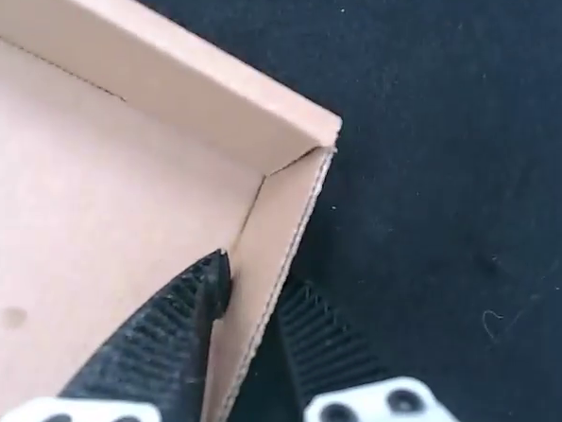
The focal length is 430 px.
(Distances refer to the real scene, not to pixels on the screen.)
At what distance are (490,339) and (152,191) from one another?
0.130 meters

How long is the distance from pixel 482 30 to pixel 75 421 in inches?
6.90

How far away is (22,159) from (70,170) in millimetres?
13

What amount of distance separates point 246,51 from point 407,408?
0.115 m

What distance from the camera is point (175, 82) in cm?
11.0

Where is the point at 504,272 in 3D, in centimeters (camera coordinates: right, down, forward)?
(8.2, 2.3, 16.0)

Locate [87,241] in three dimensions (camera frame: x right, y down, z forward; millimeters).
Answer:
(-57, 9, 125)

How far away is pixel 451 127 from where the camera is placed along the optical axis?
158mm

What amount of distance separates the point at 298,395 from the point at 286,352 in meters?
0.012

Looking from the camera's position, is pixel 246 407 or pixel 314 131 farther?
pixel 246 407

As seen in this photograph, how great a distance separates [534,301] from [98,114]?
0.165 metres

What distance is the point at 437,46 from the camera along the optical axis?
15.8cm

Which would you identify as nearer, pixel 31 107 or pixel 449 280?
pixel 31 107

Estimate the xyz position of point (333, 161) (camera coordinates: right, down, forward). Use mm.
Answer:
(18, -17, 149)

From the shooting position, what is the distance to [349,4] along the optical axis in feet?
0.497

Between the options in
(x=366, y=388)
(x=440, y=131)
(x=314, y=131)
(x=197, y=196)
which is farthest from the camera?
(x=440, y=131)

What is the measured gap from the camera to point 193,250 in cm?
13.3

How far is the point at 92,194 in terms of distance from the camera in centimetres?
12.6

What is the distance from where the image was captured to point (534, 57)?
166 millimetres

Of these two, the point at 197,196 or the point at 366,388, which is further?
the point at 197,196

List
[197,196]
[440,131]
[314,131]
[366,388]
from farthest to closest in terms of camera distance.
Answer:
[440,131], [197,196], [314,131], [366,388]

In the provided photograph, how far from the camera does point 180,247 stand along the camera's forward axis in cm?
13.2

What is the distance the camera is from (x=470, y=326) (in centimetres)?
15.7
